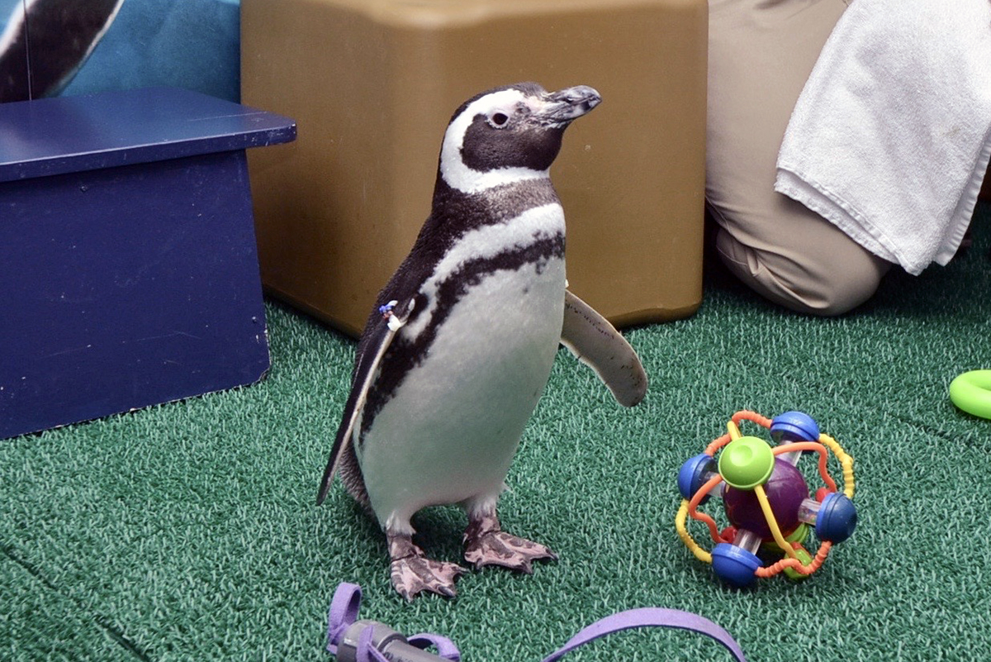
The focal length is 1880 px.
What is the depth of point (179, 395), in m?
2.48
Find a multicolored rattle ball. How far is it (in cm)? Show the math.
Pixel: (766, 498)
Edges: (685, 544), (847, 454)
Size in pixels = sqrt((847 - 685)^2 + (544 - 454)^2) = 185 px
True size: about 18.8 cm
Depth = focal length * true size / size in pixels = 1880 * 18.8 / 185 = 191.0 cm
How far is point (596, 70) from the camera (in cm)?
259.7
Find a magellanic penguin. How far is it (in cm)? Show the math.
Pixel: (471, 337)
Edges: (408, 598), (535, 83)
Size in pixels = sqrt((535 - 408)^2 + (598 - 83)^2) = 530 px
True size: about 51.8 cm
Depth = focal length * true size / size in pixels = 1880 * 51.8 / 530 = 183.7 cm
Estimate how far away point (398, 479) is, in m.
1.92
